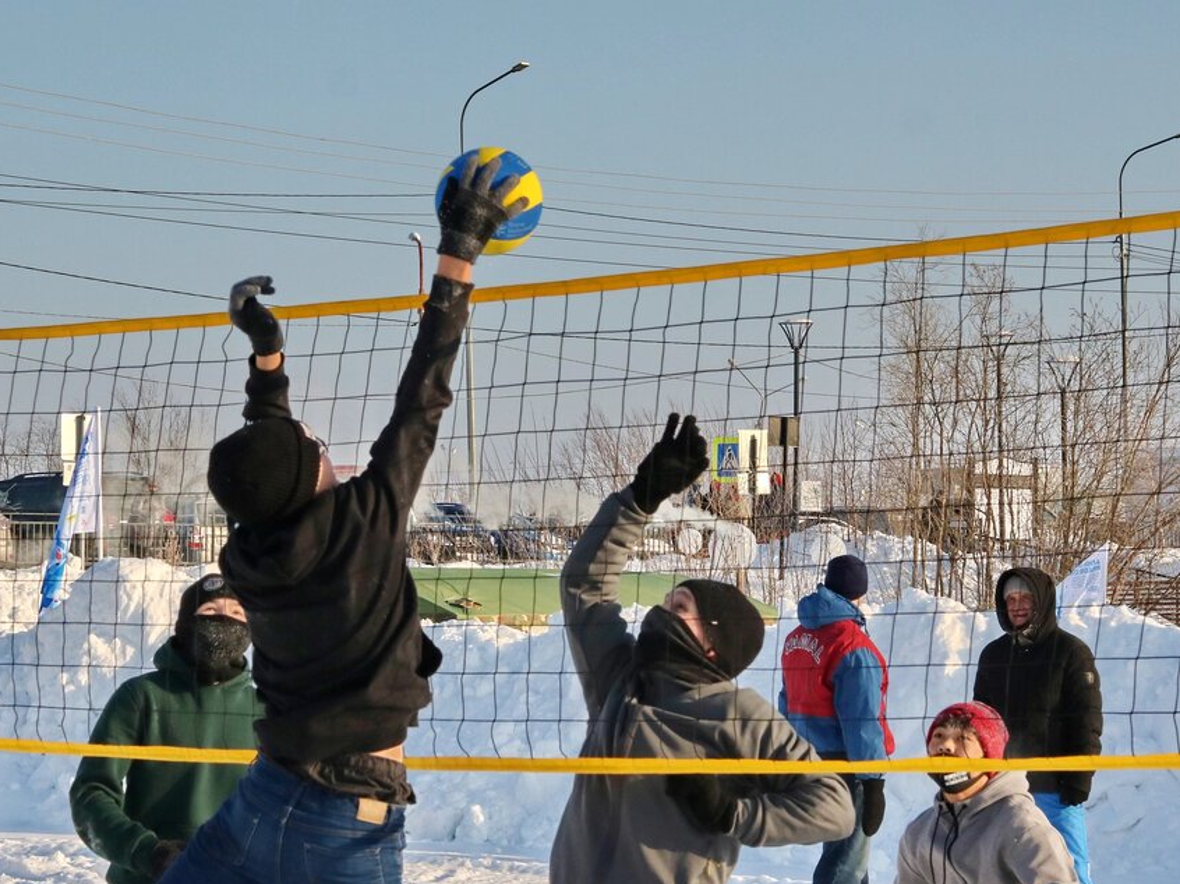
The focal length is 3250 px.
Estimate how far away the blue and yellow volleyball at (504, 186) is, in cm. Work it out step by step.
Endpoints: (489, 146), (489, 255)
Physical size ≈ 29.3 cm
Size in the image = 255 − 146 = 109 px
Depth = focal length × physical size ÷ size in the image = 3250 × 29.3 ÷ 109 = 873.6 cm
